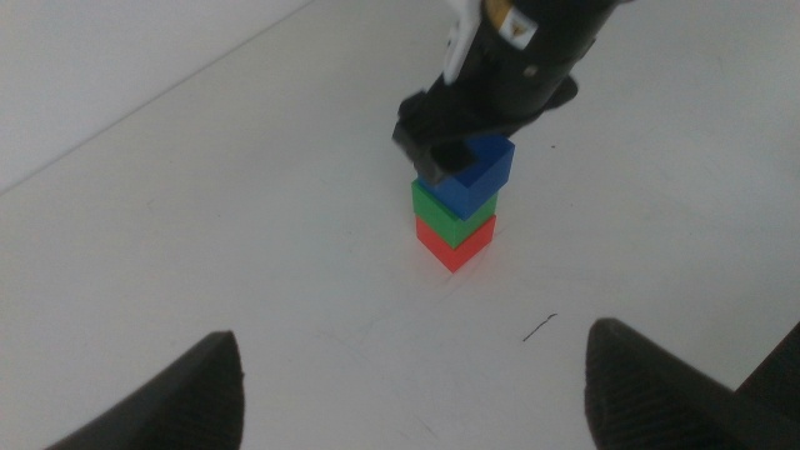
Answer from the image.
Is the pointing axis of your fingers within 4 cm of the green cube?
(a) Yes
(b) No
(b) No
